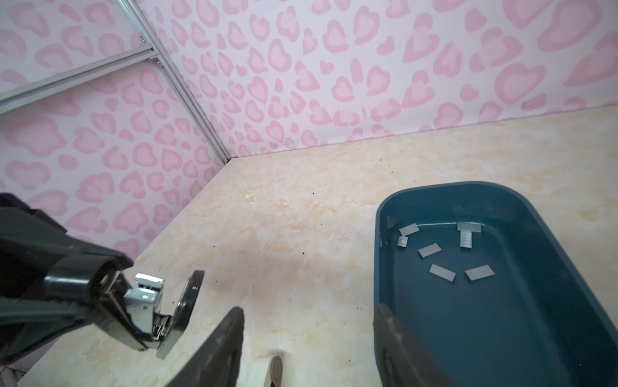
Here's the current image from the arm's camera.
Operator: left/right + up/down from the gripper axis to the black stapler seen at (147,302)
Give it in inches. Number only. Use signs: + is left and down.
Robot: +3.8, +1.1
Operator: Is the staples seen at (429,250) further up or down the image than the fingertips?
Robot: Up.
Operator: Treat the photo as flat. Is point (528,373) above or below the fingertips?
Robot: Below.
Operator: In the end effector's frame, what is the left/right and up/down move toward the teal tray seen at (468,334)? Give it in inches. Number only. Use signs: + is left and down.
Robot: -6.7, +5.4
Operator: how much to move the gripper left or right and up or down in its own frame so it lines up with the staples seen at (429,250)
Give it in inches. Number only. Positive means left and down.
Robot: -6.8, +4.4
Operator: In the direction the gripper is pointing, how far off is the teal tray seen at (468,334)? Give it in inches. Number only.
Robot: 3.0
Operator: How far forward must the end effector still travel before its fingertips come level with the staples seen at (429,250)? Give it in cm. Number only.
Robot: 17.1
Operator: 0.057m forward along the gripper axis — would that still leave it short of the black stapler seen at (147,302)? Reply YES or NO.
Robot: NO.
